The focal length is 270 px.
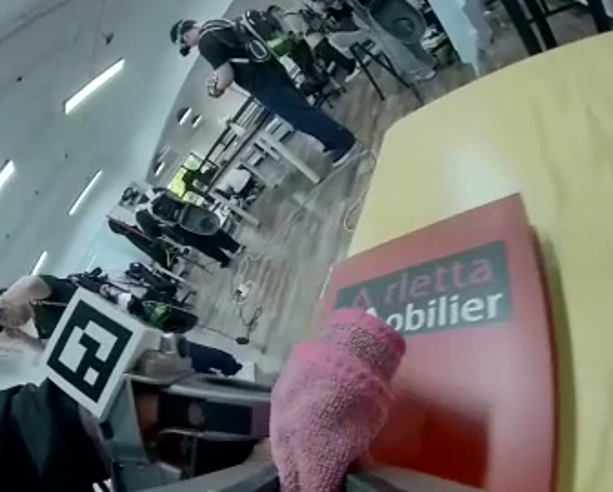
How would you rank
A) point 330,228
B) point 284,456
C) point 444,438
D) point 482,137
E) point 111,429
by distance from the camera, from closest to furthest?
point 284,456, point 444,438, point 111,429, point 482,137, point 330,228

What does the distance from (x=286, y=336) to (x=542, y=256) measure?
165.2 centimetres

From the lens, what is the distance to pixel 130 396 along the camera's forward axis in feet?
0.433

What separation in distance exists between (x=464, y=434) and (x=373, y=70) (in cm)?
458.1

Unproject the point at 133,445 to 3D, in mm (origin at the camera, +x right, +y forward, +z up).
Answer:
(-109, 122, -114)

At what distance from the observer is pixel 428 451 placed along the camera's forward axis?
0.104m

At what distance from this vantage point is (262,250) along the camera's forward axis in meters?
2.851

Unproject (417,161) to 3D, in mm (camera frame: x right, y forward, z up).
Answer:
(133, 329, 107)

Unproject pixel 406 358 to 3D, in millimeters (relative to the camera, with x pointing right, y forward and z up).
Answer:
(60, 147, -64)

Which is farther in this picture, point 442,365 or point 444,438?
point 442,365

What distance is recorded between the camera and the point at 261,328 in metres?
1.978

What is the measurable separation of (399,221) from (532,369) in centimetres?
21.1

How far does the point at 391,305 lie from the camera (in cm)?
18.0

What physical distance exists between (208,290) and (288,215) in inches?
68.50

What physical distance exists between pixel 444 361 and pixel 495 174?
0.185 metres

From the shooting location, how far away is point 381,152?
416mm

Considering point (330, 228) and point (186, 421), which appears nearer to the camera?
point (186, 421)

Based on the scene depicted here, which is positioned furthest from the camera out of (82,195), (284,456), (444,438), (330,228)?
(82,195)

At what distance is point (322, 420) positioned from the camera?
73 millimetres

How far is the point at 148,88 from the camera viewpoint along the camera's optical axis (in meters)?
4.657

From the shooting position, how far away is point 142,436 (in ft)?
0.416

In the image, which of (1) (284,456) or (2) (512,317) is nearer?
(1) (284,456)

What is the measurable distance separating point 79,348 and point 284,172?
3913 millimetres
